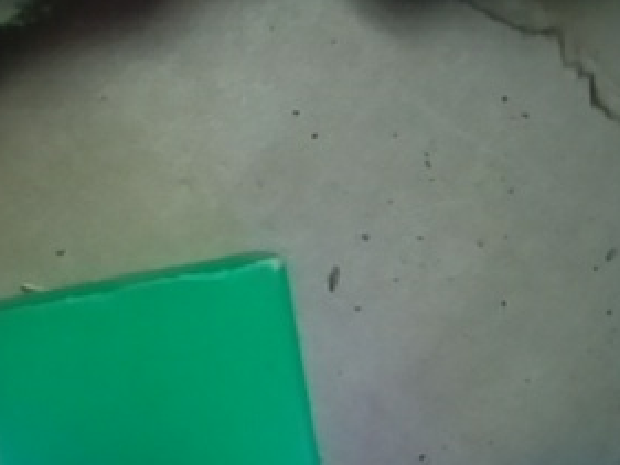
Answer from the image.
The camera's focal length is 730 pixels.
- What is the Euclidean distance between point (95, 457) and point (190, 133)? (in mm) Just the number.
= 48
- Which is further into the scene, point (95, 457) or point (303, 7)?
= point (303, 7)
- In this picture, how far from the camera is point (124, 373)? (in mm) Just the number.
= 85
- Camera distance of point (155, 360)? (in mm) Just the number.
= 86
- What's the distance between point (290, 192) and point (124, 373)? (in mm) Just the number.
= 38
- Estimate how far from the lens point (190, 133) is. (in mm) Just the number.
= 105
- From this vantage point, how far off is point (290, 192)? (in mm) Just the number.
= 108
